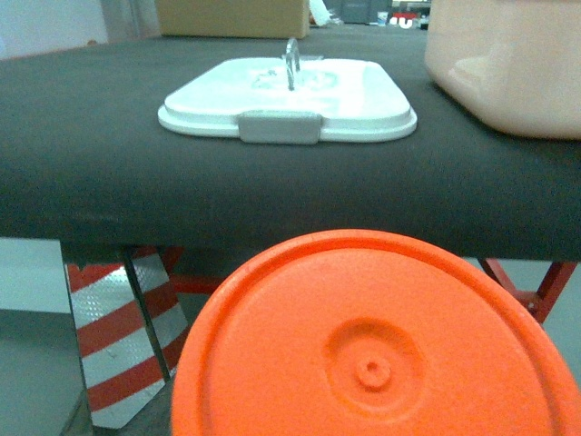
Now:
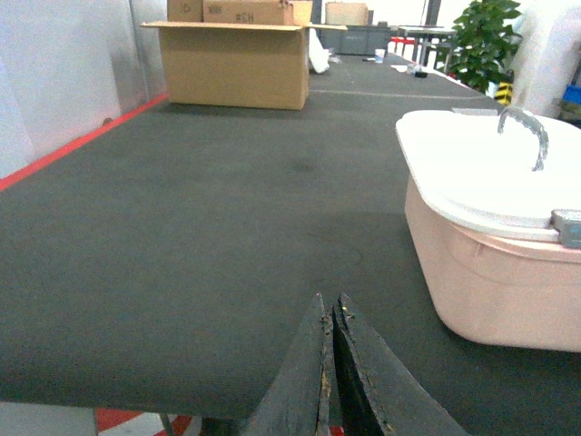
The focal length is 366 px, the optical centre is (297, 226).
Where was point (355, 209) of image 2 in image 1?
hidden
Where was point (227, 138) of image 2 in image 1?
[222, 49]
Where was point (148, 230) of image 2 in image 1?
[127, 86]
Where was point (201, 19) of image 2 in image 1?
out of view
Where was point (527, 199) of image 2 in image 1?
out of view
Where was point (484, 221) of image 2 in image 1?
out of view
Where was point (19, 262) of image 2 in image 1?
out of view
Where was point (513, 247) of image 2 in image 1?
out of view
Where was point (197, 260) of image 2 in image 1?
hidden
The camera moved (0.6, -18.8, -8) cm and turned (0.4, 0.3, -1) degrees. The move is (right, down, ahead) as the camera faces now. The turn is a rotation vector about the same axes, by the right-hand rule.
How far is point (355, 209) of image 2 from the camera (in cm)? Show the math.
Match in image 1: hidden, so can't triangulate
Depth by eye ≈ 62.1 cm
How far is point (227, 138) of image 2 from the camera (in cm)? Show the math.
Match in image 1: (222, 49)
Lens distortion: small
Without the rotation = (222, 49) rotated by (-0.4, -0.3, 1) degrees = (223, 51)
Shift in y = 51 - 138 = -87 px
Pixels from centre = 51 - 226 = -175 px
Depth = (focal length × move down - pixels from centre × move ahead) / shift = (366 × (-18.8) - (-175) × (-8)) / (-87) = (-6880.8 - 1400) / (-87) = -8280.8 / (-87) = 95.2 cm
